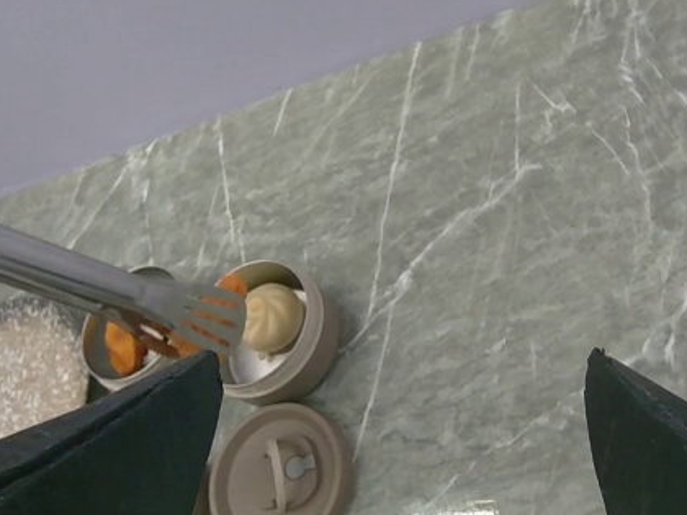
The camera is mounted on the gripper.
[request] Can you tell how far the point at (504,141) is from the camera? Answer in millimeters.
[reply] Close to 559mm.
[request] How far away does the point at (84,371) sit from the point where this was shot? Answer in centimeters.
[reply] That's 63.3cm.
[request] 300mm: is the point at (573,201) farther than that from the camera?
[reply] yep
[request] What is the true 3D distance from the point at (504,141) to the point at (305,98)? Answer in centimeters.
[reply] Straight line: 23.8cm.
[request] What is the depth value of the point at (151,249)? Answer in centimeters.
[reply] Depth: 69.5cm.
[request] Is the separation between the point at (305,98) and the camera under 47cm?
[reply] nope
